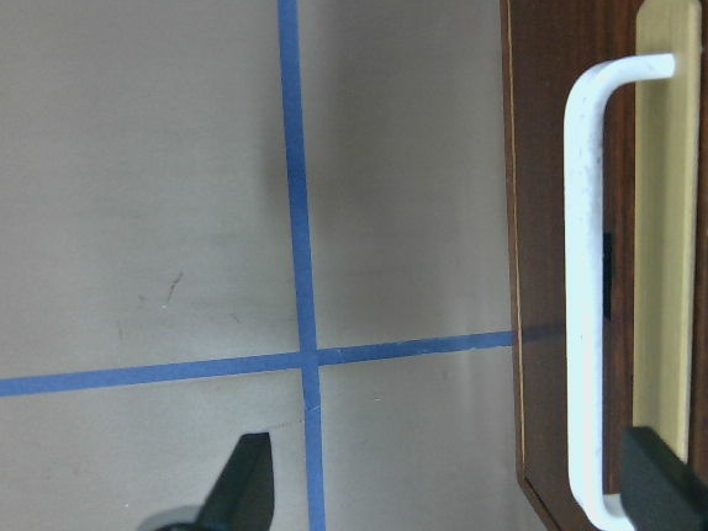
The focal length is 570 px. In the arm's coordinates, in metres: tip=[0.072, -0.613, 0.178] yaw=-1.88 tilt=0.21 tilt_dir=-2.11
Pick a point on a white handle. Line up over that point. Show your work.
White handle: pixel (587, 99)
Going straight down, the gripper lands at: (358, 287)
Offset right in the image: about 0.053 m
Offset up in the image: about 0.096 m
Image right, in the arm's axes = (cos(yaw), sin(yaw)) = (cos(-1.88), sin(-1.88)) = (-0.304, -0.953)
Image up, in the arm's axes = (-sin(yaw), cos(yaw)) = (0.953, -0.304)
Move = offset right * image right + offset up * image up = 0.053 * (-0.304, -0.953) + 0.096 * (0.953, -0.304) = (0.075, -0.080) m
Target = tip + move = (0.072, -0.613) + (0.075, -0.080) = (0.147, -0.693) m
Distance to move = sqrt(0.075^2 + (-0.080)^2) = 0.110 m
Already lined up (within 0.02 m)? 0.110 >= 0.02, so no
